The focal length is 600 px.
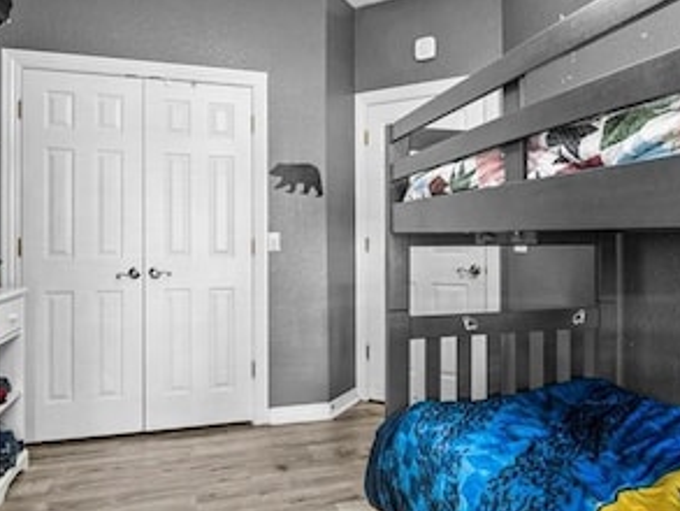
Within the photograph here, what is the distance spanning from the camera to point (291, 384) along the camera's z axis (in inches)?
137

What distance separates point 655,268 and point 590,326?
0.34 metres

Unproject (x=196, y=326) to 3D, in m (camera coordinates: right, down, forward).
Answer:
(-0.78, 0.38, 3.31)

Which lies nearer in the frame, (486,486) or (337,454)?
(486,486)

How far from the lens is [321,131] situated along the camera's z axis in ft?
11.5

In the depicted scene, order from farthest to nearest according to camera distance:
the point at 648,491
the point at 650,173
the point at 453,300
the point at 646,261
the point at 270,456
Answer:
the point at 453,300 > the point at 270,456 > the point at 646,261 > the point at 648,491 > the point at 650,173

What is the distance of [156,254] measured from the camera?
3235mm

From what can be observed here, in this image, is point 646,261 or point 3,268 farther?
point 3,268

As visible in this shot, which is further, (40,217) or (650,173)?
(40,217)

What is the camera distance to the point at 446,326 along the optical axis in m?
2.18

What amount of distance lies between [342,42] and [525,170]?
99.4 inches

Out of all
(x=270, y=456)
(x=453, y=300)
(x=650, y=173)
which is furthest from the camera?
(x=453, y=300)

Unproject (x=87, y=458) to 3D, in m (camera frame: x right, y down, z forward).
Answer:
(-1.18, 0.95, 2.90)

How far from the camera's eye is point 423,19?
350 centimetres

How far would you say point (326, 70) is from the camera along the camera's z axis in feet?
11.5

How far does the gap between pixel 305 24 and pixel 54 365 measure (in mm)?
2291

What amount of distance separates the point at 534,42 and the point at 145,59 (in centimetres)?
245

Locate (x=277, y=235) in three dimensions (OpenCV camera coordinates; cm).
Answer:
(-35, -12, 344)

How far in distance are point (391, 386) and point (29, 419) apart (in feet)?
6.37

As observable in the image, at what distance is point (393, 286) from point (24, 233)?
194 cm

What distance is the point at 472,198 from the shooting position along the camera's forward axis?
5.13 feet

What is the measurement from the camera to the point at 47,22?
3016mm

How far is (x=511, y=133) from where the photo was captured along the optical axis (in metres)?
1.37
